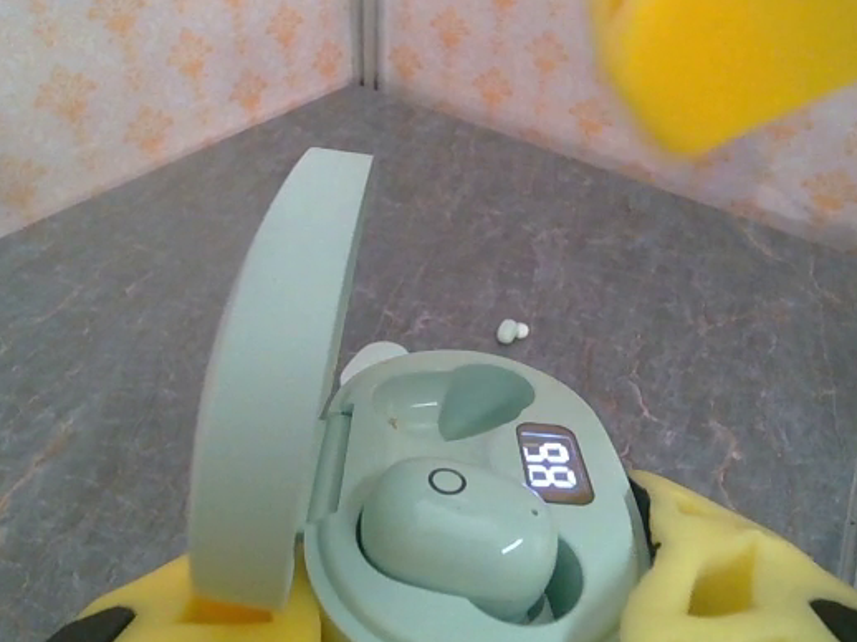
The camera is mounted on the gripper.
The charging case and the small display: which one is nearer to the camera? I'd say the charging case.
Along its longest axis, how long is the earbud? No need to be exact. Probably 2 cm.
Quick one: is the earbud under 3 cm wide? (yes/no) Yes
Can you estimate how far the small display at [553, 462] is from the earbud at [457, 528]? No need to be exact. My estimate is 2 cm.
